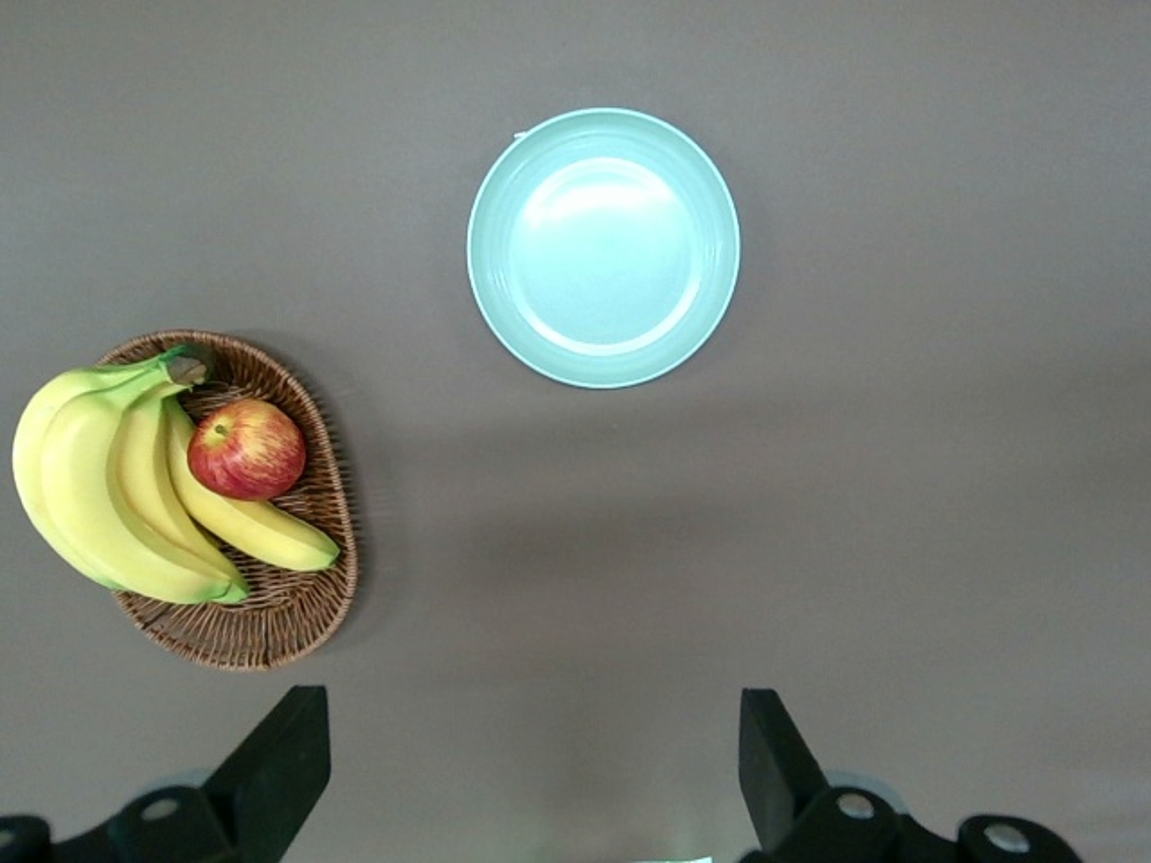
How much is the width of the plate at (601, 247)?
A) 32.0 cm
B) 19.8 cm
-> B) 19.8 cm
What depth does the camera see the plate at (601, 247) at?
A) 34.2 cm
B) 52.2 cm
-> B) 52.2 cm
